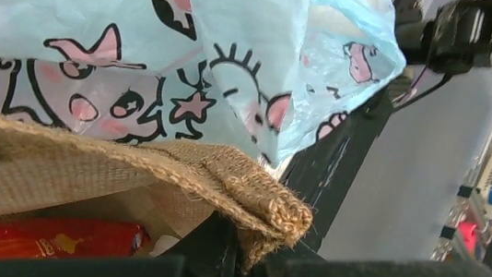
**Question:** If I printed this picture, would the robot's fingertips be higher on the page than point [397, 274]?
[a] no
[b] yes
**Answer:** b

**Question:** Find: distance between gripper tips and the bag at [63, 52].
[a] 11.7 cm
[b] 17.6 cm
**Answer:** a

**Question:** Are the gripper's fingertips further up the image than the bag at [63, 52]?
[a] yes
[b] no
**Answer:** b

